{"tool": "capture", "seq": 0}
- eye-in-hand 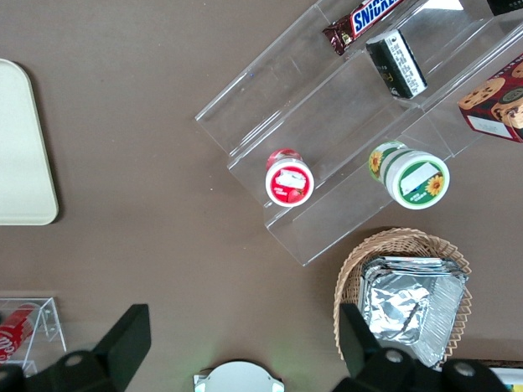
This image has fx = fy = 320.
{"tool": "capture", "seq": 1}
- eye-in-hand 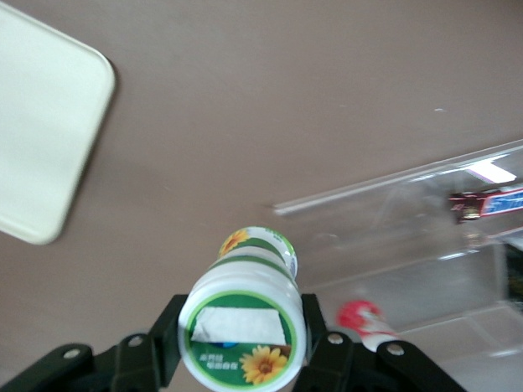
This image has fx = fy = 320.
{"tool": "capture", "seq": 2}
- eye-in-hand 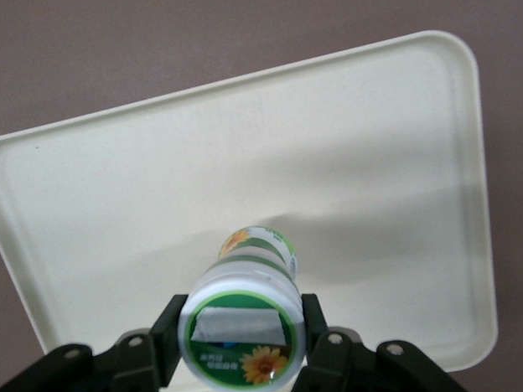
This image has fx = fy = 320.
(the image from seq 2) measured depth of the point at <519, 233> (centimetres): 25.0
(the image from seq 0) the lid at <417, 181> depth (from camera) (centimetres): 30.0
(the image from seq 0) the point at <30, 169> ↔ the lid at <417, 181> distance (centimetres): 57.8
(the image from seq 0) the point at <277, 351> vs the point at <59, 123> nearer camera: point at <59, 123>
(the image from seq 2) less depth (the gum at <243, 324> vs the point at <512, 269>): gum at <243, 324>
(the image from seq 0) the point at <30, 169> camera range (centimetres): 53.3
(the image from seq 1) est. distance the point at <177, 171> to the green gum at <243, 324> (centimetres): 32.3
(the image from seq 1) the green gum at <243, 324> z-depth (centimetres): 12.7
